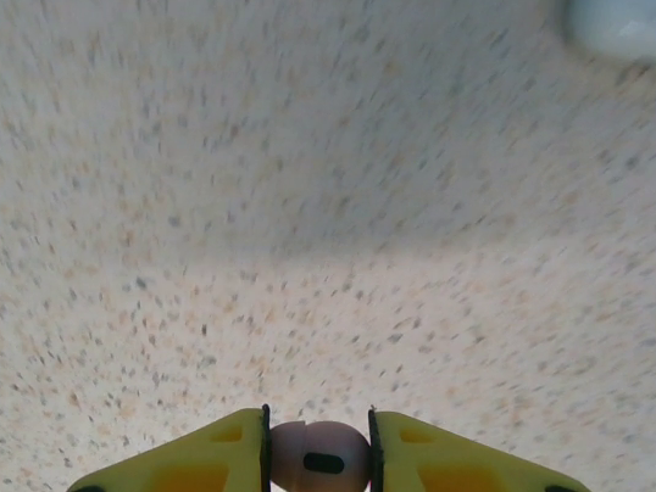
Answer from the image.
(1) If I'm looking through this camera, how far away is the point at [557, 67]? Measure in m.
Solution: Close to 0.181 m.
(2) For this image, determine the depth of the point at [100, 298]. Measure in m.
Solution: Depth: 0.176 m.
(3) how far between the point at [276, 26] and the point at [174, 428]
Measure in m.
Solution: Straight line: 0.156 m.
